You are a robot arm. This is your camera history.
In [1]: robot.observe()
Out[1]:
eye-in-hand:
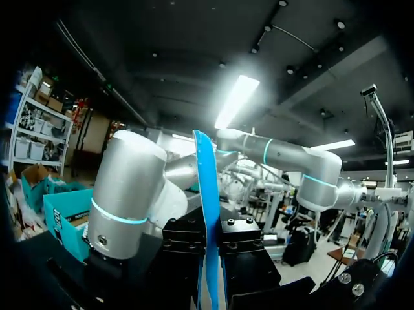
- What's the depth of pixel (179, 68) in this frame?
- 2.05 m
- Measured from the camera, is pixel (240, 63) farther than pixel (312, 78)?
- yes
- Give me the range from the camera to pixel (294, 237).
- 1.46 m
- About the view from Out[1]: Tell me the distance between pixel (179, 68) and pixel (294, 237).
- 3.37 m
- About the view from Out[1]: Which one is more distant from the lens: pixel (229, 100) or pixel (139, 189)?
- pixel (229, 100)
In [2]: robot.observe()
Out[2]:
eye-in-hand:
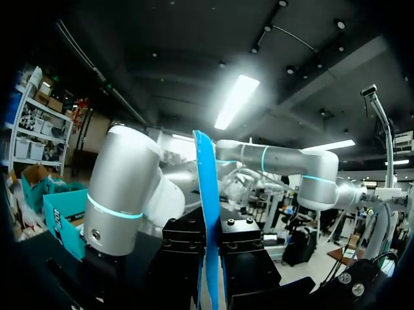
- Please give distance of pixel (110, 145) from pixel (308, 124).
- 3.17 m
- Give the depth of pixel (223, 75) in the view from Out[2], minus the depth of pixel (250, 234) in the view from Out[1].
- 2.00 m
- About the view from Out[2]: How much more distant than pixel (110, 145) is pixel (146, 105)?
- 3.07 m
